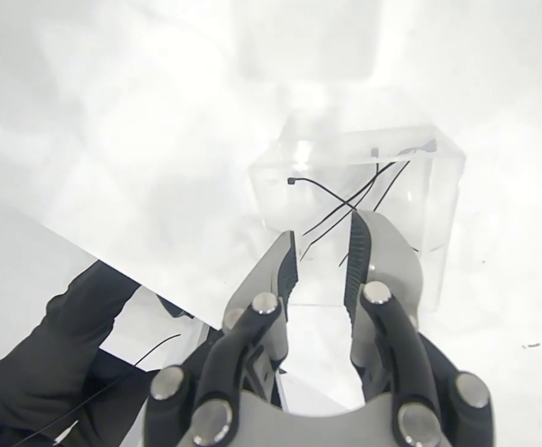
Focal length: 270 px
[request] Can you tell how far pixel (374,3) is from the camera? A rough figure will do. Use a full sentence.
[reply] The estimated depth of pixel (374,3) from the camera is 0.11 meters.
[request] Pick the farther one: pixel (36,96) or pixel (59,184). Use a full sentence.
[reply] Comparing how far pixel (36,96) and pixel (59,184) are from the camera, the farther is pixel (59,184).
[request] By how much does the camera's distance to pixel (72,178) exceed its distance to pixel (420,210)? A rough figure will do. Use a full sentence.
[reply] The distance from the camera to pixel (72,178) exceeds that to pixel (420,210) by 0.07 meters.
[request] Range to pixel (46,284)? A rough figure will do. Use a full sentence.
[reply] In camera coordinates, pixel (46,284) has a depth of 1.56 meters.
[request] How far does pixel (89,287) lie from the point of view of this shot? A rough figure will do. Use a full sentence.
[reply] The camera sees pixel (89,287) at a depth of 0.76 meters.
